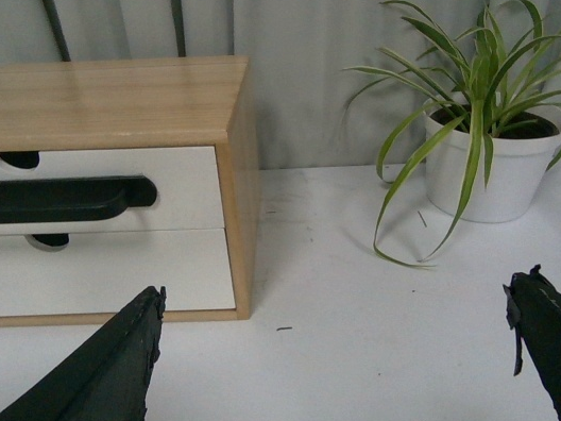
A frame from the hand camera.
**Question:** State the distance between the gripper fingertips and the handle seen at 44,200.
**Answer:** 30.8 cm.

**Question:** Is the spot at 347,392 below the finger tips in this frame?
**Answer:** Yes.

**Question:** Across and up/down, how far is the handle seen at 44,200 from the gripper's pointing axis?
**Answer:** Left 20.0 cm, then down 10.3 cm.

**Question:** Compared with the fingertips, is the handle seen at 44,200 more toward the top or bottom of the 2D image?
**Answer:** Top.

